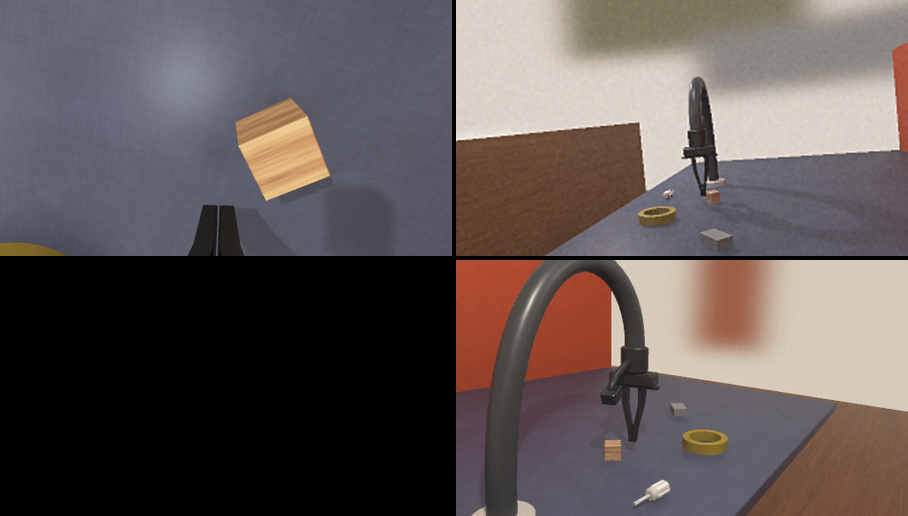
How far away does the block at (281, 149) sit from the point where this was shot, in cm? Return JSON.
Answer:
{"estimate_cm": 12.2}
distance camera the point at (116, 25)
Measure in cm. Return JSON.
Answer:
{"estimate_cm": 13.4}
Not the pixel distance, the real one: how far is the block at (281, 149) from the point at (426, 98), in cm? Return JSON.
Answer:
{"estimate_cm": 9.6}
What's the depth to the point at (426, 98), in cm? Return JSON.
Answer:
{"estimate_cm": 14.9}
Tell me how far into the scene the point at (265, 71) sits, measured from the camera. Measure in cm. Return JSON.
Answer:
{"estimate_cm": 14.3}
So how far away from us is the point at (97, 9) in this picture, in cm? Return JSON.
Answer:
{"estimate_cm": 13.2}
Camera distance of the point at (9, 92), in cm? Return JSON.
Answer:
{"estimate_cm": 14.6}
